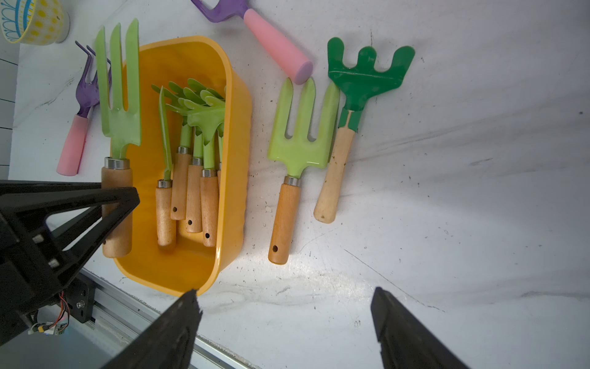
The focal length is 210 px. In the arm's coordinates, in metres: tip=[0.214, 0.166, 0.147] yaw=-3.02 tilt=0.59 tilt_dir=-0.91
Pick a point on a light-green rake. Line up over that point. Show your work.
Light-green rake: pixel (300, 144)
Where the gripper would land: (330, 239)
Error right in the image ≈ -0.031 m
Error up in the image ≈ 0.095 m
Image right, in the arm's axes = (cos(yaw), sin(yaw)) = (cos(-3.02), sin(-3.02)) = (-0.993, -0.121)
Image up, in the arm's axes = (-sin(yaw), cos(yaw)) = (0.121, -0.993)
Move = error right × image right + error up × image up = -0.031 × (-0.993, -0.121) + 0.095 × (0.121, -0.993) = (0.042, -0.091) m
New position = tip + move = (0.214, 0.166) + (0.042, -0.091) = (0.256, 0.075) m
Distance to move = √(0.042² + (-0.091)²) = 0.100 m
Lined up to begin with (within 0.02 m)? 0.100 ≥ 0.02, so no
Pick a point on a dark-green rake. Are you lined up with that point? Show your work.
Dark-green rake: pixel (360, 79)
Where the gripper would land: (330, 239)
Error right in the image ≈ 0.031 m
Error up in the image ≈ 0.149 m
Image right, in the arm's axes = (cos(yaw), sin(yaw)) = (cos(-3.02), sin(-3.02)) = (-0.993, -0.121)
Image up, in the arm's axes = (-sin(yaw), cos(yaw)) = (0.121, -0.993)
Move = error right × image right + error up × image up = 0.031 × (-0.993, -0.121) + 0.149 × (0.121, -0.993) = (-0.013, -0.152) m
New position = tip + move = (0.214, 0.166) + (-0.013, -0.152) = (0.201, 0.014) m
Distance to move = √((-0.013)² + (-0.152)²) = 0.153 m
Lined up (within 0.02 m)? 0.153 ≥ 0.02, so no
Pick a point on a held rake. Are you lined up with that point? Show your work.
Held rake: pixel (119, 105)
Where the gripper would land: (330, 239)
Error right in the image ≈ -0.173 m
Error up in the image ≈ 0.118 m
Image right, in the arm's axes = (cos(yaw), sin(yaw)) = (cos(-3.02), sin(-3.02)) = (-0.993, -0.121)
Image up, in the arm's axes = (-sin(yaw), cos(yaw)) = (0.121, -0.993)
Move = error right × image right + error up × image up = -0.173 × (-0.993, -0.121) + 0.118 × (0.121, -0.993) = (0.186, -0.096) m
New position = tip + move = (0.214, 0.166) + (0.186, -0.096) = (0.400, 0.070) m
Distance to move = √(0.186² + (-0.096)²) = 0.209 m
Lined up (within 0.02 m)? 0.209 ≥ 0.02, so no
